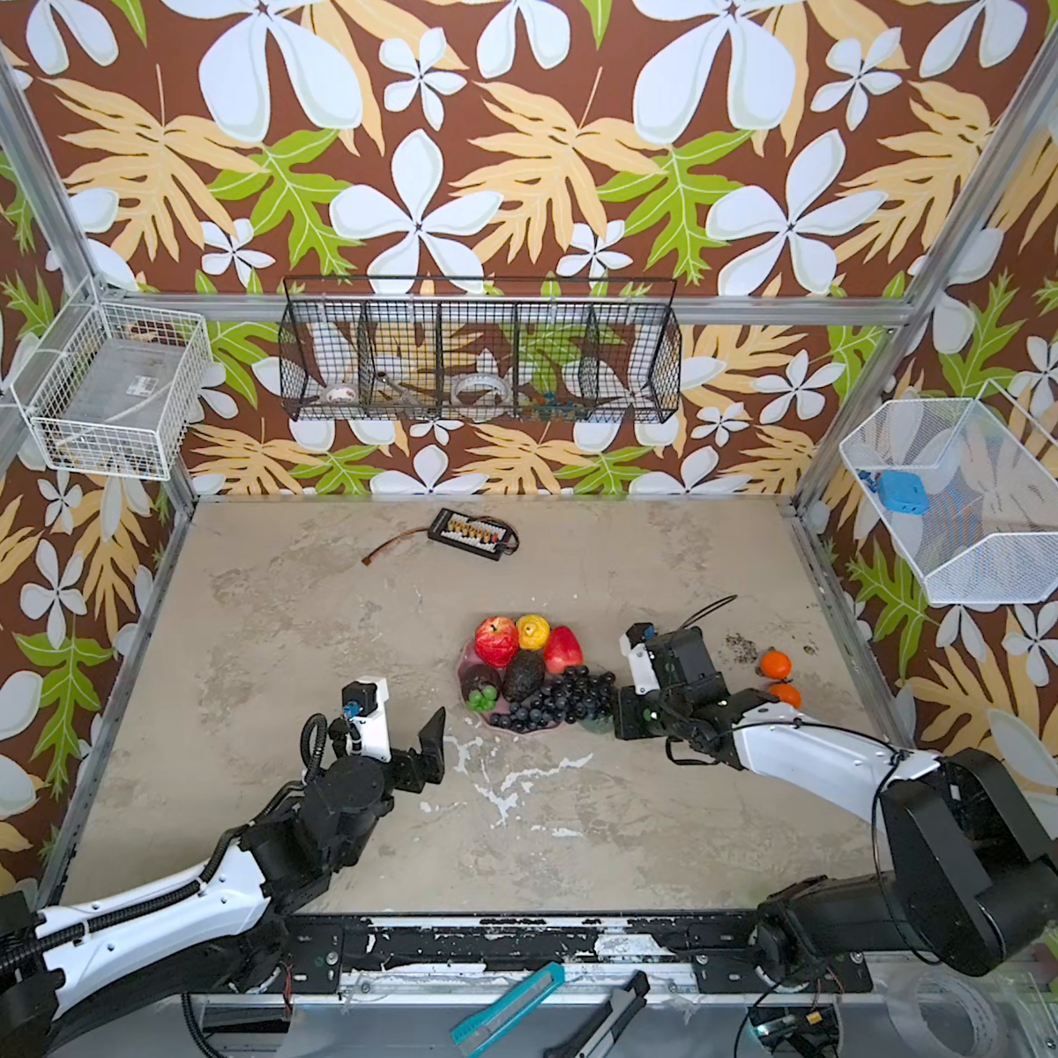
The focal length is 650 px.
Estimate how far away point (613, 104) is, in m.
0.757
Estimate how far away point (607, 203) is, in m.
0.844
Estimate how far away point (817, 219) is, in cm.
86.6
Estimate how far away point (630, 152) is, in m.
0.797
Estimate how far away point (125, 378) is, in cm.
87.9
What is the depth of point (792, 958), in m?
0.665
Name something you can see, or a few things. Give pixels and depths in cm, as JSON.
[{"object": "pink polka dot plate", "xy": [482, 714], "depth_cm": 92.6}, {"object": "red apple", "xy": [495, 641], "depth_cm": 94.3}, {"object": "black grape bunch", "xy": [538, 711], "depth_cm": 90.4}, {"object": "blue object in basket", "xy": [904, 491], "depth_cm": 87.3}, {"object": "teal utility knife", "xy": [496, 1015], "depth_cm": 71.6}, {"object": "black wire basket", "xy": [443, 350], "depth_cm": 98.5}]
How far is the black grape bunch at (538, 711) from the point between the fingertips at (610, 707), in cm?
10.8
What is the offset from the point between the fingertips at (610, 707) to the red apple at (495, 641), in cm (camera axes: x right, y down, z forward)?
-16.3, -9.2, 1.9
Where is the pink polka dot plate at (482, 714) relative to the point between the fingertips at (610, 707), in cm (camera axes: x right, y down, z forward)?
-18.3, 1.0, 0.1
